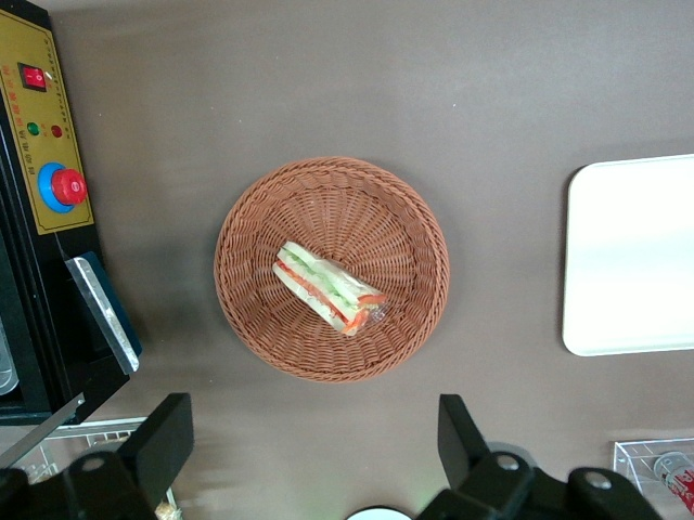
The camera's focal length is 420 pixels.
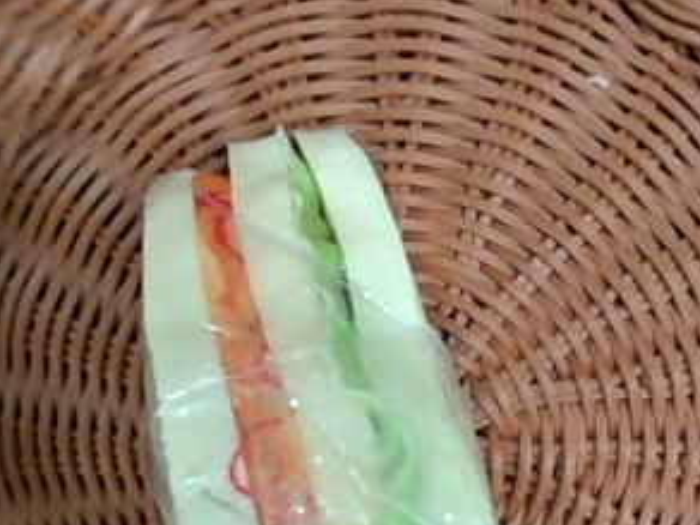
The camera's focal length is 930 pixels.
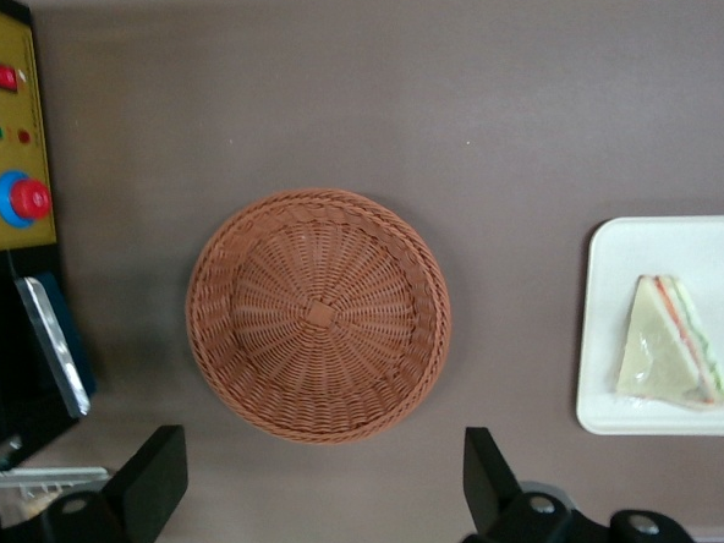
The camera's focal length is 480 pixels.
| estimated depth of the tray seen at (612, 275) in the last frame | 21.4in. |
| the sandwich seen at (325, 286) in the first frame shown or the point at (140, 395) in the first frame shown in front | The sandwich seen at (325, 286) in the first frame shown. |
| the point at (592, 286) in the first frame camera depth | 22.2in. |
